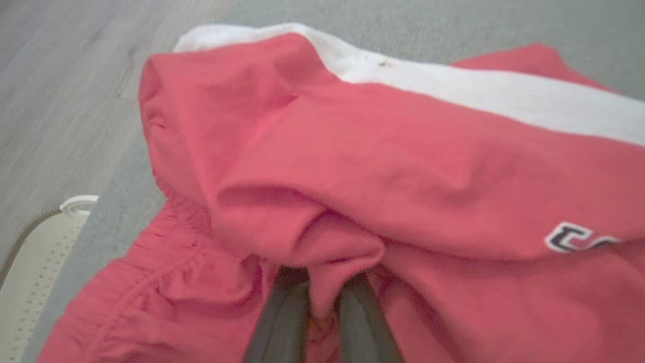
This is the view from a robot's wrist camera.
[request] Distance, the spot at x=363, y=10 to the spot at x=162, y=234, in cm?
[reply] About 16.3cm apart.
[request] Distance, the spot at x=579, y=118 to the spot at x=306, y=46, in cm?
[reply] About 10.9cm apart.
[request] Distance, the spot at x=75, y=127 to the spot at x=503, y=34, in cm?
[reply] About 85.3cm apart.
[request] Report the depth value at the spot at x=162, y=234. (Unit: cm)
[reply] Depth: 12.4cm.
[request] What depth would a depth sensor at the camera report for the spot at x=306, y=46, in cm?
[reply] About 12.5cm from the camera.
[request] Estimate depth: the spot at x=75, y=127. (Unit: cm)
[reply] 67.3cm or so.
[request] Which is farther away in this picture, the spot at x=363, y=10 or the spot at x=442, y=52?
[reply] The spot at x=363, y=10.
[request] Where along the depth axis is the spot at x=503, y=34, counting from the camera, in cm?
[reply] 15.6cm from the camera.
